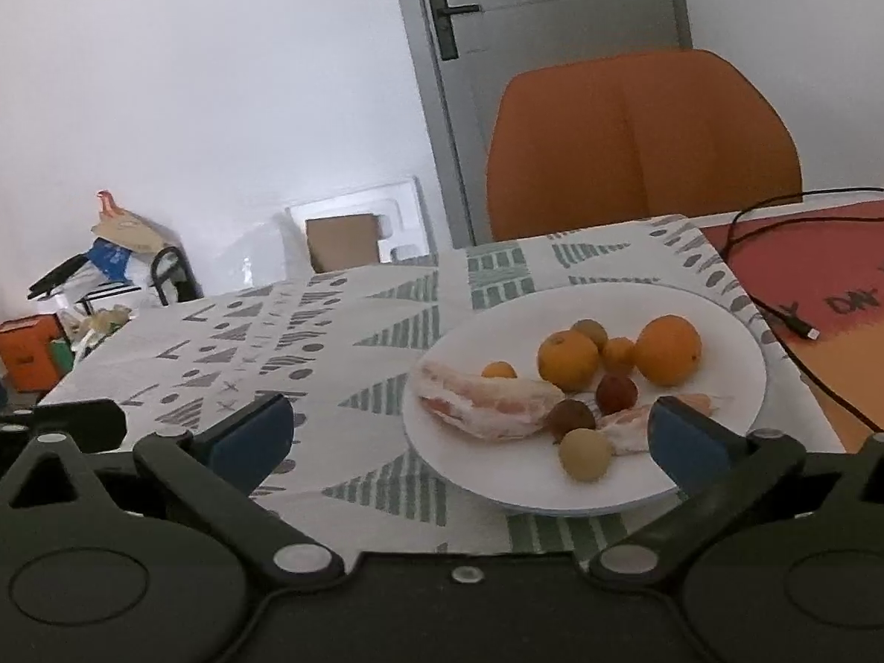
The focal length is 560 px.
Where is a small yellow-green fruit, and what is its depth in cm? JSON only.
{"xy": [586, 454], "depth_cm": 25.7}
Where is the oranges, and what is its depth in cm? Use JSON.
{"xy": [668, 351], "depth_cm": 30.0}
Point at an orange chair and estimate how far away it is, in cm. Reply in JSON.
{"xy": [638, 139], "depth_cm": 79.3}
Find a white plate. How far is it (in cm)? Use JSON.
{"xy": [742, 407], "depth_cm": 24.4}
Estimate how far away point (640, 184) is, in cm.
79.8
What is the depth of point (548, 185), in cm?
75.7
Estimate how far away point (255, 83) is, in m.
1.646
